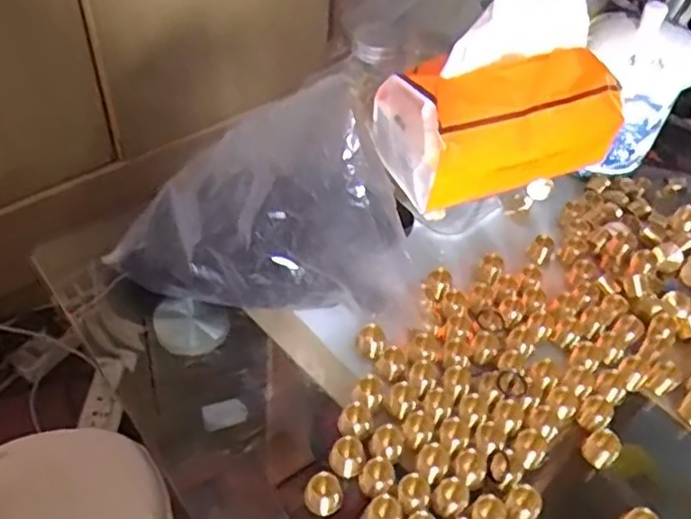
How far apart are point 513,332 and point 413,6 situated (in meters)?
0.76

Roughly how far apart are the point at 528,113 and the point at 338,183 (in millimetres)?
162

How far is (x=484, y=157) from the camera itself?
0.43 meters

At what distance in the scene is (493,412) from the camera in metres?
0.42

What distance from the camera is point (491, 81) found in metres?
0.42

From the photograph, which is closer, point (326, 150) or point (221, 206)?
point (326, 150)

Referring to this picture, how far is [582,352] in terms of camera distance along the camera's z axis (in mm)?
461

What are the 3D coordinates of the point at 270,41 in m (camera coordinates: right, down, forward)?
(-0.114, -0.333, 1.020)

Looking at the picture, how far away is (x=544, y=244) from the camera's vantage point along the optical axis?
0.53m

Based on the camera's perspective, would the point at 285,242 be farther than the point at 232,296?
No

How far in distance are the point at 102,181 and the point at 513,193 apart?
0.60m

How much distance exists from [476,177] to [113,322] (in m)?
0.69

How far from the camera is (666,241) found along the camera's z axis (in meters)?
0.52

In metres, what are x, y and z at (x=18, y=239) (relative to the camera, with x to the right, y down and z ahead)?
(-0.439, -0.027, 0.890)

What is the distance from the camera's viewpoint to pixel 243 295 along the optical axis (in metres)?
0.45

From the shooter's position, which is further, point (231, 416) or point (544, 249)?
point (231, 416)

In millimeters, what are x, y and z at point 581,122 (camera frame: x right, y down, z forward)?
(161, -93, 460)

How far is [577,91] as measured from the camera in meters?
0.46

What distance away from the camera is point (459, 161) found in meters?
0.43

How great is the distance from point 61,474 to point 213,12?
0.67 metres

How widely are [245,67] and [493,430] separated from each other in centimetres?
77.0

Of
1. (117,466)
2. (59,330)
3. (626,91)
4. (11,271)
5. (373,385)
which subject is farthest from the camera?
(59,330)

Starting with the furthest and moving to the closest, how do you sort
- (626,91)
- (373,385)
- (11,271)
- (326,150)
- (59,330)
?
(59,330) > (11,271) > (626,91) > (373,385) > (326,150)
